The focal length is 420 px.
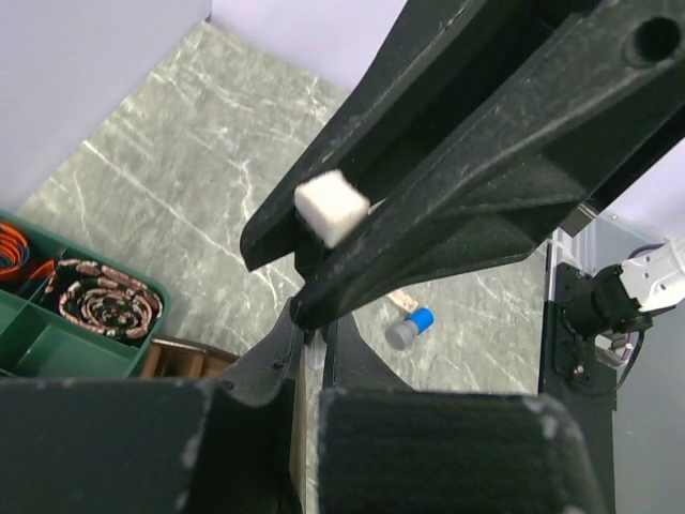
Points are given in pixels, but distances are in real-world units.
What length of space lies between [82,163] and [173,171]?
11.0cm

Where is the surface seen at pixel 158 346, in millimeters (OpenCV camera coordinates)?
(-149, 71, 340)

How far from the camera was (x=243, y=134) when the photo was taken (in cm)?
63.5

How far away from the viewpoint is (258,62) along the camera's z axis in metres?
0.71

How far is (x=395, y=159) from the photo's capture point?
99 millimetres

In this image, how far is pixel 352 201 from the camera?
0.250ft

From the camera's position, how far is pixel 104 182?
0.53 meters

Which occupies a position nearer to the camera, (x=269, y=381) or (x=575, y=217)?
(x=269, y=381)

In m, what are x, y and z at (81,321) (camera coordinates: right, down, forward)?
(-0.247, 0.059, 0.395)

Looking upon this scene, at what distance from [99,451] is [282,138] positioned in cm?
65.9

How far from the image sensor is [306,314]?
0.279ft

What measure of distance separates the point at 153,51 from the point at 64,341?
0.44 m

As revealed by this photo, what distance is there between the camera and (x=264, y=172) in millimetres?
613

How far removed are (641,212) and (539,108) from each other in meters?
0.92

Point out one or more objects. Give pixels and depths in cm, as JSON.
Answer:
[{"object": "small pale bar", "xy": [402, 300], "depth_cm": 57.4}]

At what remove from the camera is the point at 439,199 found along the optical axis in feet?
0.25

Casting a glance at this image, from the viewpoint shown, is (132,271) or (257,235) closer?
(257,235)
